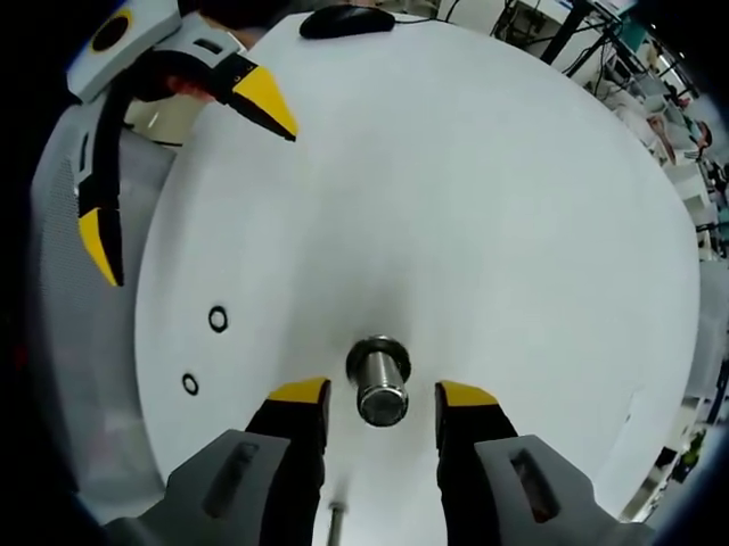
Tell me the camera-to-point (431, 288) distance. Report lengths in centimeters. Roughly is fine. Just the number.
15
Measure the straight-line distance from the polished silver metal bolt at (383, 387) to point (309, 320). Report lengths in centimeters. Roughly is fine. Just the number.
8
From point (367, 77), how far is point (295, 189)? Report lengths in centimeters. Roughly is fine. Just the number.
13
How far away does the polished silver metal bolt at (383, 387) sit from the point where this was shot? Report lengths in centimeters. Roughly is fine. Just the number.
8
